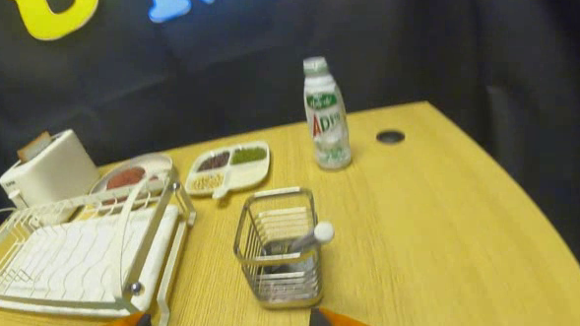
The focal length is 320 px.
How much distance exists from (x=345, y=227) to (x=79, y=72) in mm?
791

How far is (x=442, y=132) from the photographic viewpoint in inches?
24.61

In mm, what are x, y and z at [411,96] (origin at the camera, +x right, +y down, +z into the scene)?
(330, -209, 812)

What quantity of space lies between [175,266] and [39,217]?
14.44 inches

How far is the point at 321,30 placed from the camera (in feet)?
2.38

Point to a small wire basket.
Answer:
[278, 247]

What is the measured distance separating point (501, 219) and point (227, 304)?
1.222 ft

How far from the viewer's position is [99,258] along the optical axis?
410 mm

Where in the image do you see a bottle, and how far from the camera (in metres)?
(326, 116), 0.485 metres

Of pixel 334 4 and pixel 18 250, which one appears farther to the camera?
pixel 334 4

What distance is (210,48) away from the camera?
2.397 feet

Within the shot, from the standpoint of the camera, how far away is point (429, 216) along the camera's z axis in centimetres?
40.3

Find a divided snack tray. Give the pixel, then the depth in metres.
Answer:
(229, 168), 0.594 metres

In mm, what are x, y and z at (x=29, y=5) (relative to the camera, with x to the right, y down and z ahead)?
(-682, -545, 570)

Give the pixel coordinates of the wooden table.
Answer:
(441, 259)

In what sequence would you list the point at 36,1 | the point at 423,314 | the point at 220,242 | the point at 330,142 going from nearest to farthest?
the point at 423,314, the point at 220,242, the point at 330,142, the point at 36,1

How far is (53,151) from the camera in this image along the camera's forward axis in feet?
1.79

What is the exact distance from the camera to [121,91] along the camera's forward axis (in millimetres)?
750

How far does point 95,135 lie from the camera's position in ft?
2.61

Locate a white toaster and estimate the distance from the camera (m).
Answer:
(49,168), 0.523 m

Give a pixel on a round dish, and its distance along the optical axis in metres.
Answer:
[131, 175], 0.643 metres

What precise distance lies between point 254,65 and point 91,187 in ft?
1.71

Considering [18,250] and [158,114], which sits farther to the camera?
[158,114]
